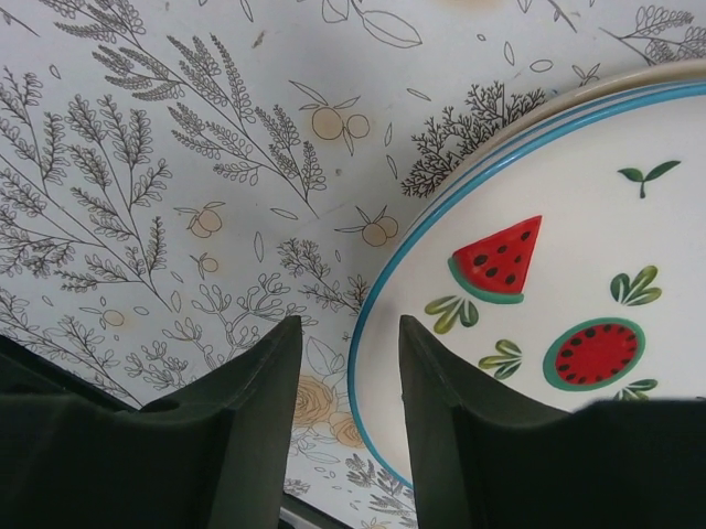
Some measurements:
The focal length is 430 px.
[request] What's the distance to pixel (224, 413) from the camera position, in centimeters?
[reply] about 6.6 centimeters
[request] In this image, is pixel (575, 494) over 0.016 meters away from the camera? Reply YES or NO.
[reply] YES
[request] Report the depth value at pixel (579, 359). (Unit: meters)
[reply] about 0.177 meters
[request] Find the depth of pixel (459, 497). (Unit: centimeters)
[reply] about 6.5 centimeters
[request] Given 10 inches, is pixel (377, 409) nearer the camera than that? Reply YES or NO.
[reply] YES
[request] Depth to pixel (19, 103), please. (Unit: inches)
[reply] about 5.7 inches
